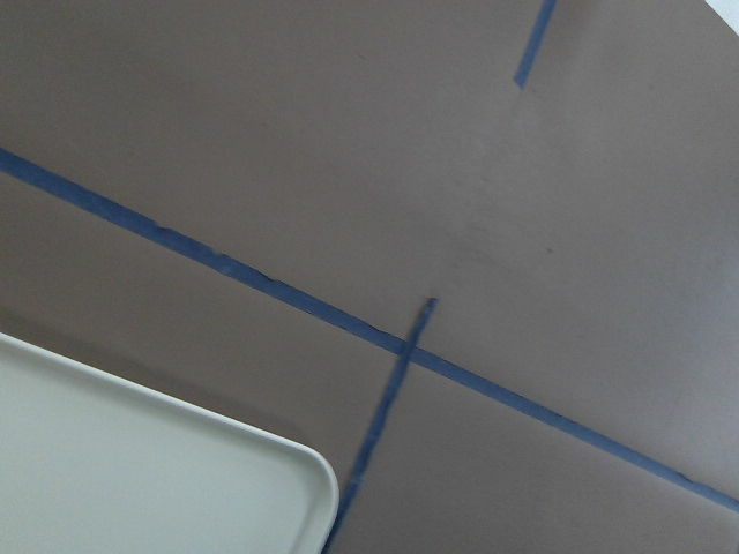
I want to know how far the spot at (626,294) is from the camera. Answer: 42.2 cm
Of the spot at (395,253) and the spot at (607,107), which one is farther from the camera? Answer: The spot at (607,107)
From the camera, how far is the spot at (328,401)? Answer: 31.2 cm
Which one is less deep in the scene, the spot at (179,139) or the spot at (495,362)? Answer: The spot at (179,139)
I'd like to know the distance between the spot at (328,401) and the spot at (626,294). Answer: 25.7 cm
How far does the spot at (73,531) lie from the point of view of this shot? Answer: 25.3 cm
